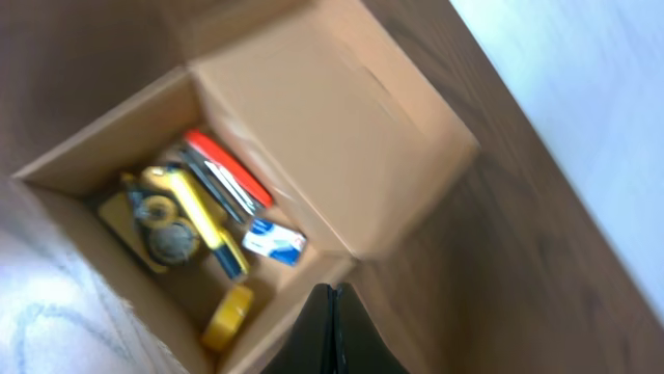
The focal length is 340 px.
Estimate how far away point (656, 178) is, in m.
0.374
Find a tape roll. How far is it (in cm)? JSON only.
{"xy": [233, 306], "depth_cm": 27.2}
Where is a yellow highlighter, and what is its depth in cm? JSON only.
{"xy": [220, 242], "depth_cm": 29.5}
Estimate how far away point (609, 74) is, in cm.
35.8
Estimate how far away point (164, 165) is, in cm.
32.4
